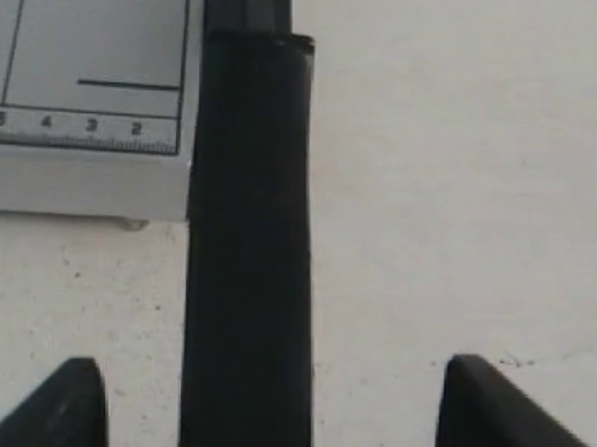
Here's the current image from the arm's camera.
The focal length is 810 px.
Along the camera's viewing axis, the spot at pixel <382, 278> is 21.9 centimeters out.
In this image, the depth of the spot at pixel <86, 211> is roughly 20.6 centimeters.
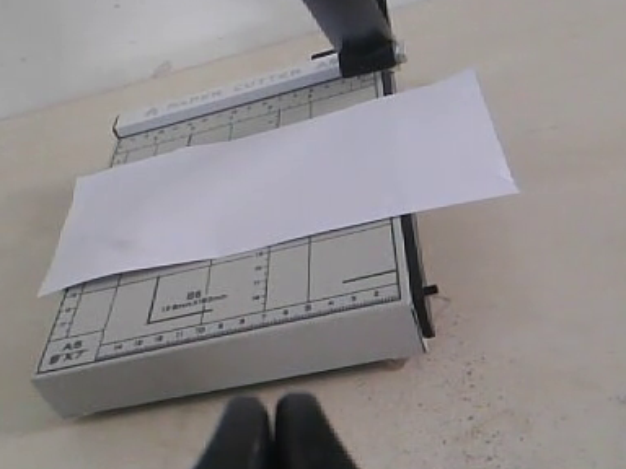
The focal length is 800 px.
Along the camera's viewing axis, the spot at pixel <341, 233> is 37.4 centimeters out.
In this image, the depth of the spot at pixel <564, 215> is roughly 39.7 centimeters.
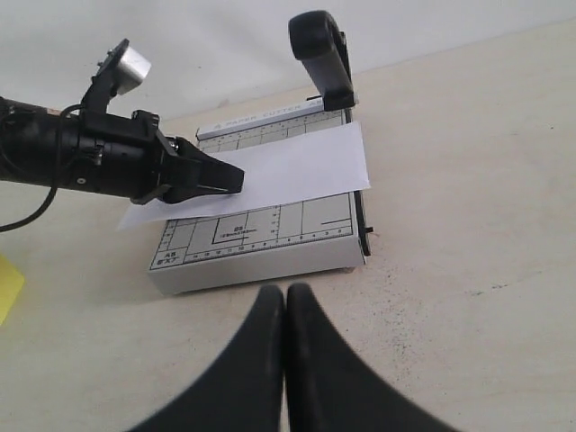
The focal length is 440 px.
Along the camera's viewing axis, the spot at pixel <438, 208> is 37.8 centimeters out.
In this image, the depth of the spot at pixel <249, 169> is roughly 43.8 centimeters.
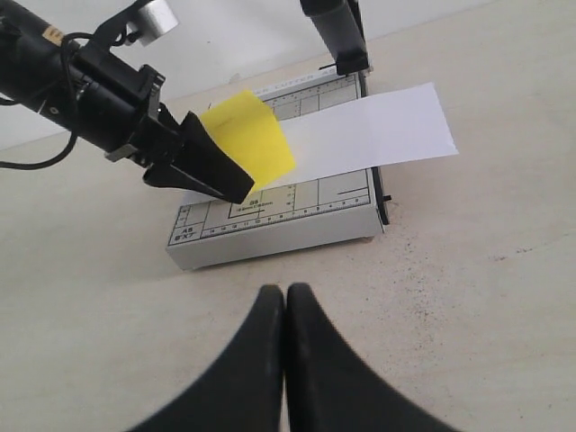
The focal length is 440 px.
Along the camera's viewing axis, the spot at pixel <308, 62> is 64.2 centimeters out.
In this image, the depth of the spot at pixel <45, 181> is roughly 66.2 centimeters.
